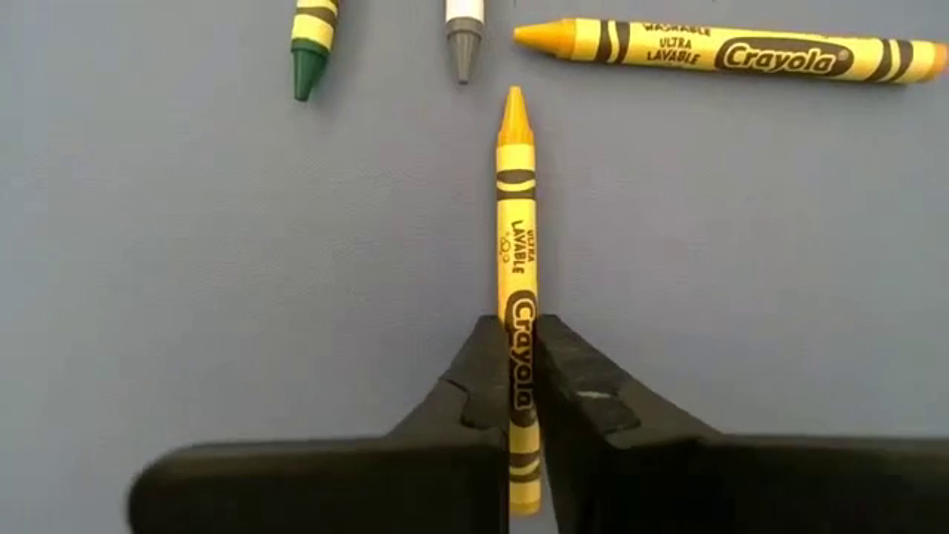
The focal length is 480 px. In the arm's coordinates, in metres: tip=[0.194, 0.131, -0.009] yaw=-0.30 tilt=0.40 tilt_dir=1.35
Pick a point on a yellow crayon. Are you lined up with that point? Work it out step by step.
Yellow crayon: pixel (871, 60)
Spot straight below the gripper: (520, 349)
Gap right in the image ≈ 0.074 m
Gap up in the image ≈ 0.062 m
Image right, in the arm's axes = (cos(yaw), sin(yaw)) = (cos(-0.30), sin(-0.30)) = (0.955, -0.296)
Image up, in the arm's axes = (-sin(yaw), cos(yaw)) = (0.296, 0.955)
Move = gap right · image right + gap up · image up = 0.074 · (0.955, -0.296) + 0.062 · (0.296, 0.955) = (0.089, 0.037) m
Target = tip + move = (0.194, 0.131) + (0.089, 0.037) = (0.283, 0.168) m
Distance to move = √(0.089² + 0.037²) = 0.096 m
Lined up (within 0.02 m)? 0.096 ≥ 0.02, so no
